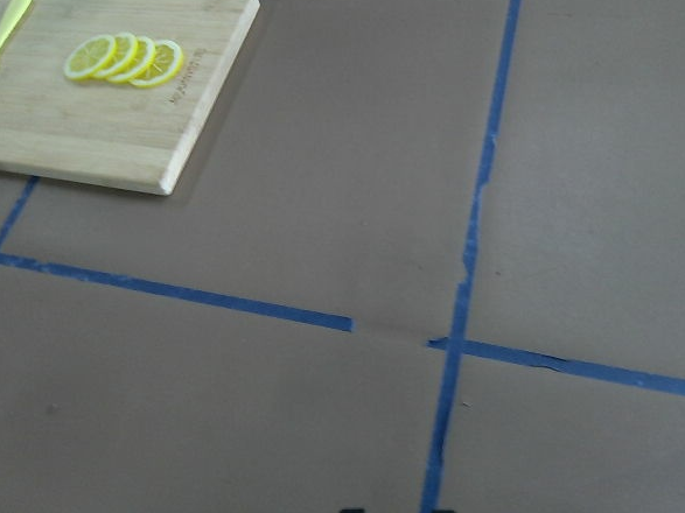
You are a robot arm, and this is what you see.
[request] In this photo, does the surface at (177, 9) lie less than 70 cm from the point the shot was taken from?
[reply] Yes
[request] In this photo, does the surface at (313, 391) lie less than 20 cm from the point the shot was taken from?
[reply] No
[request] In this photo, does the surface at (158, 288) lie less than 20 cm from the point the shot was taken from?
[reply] No
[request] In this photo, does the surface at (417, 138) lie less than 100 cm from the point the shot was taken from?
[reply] Yes
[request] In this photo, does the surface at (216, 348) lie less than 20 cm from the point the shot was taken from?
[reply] No
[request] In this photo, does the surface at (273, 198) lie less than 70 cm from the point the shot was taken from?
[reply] Yes
